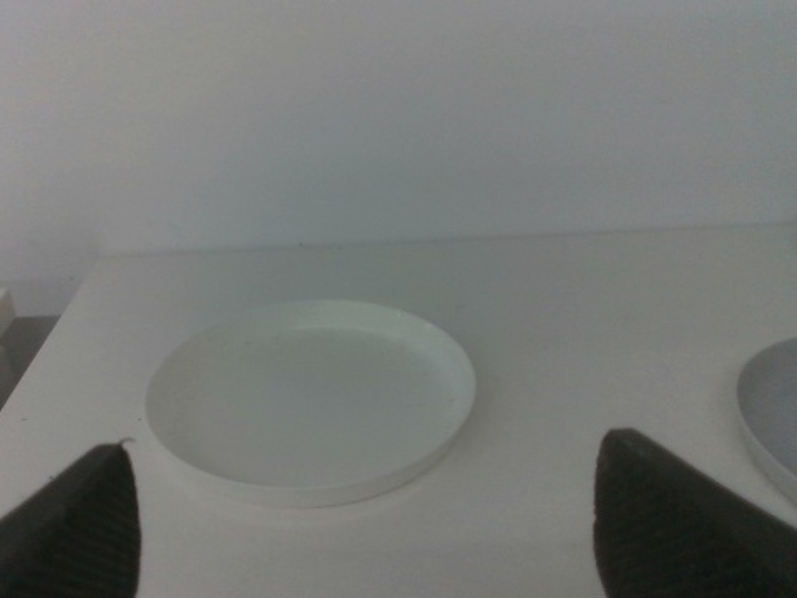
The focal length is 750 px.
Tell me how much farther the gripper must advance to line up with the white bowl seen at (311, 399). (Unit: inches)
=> 11 in forward.
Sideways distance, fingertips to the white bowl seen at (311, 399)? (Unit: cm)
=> About 2 cm to the left.
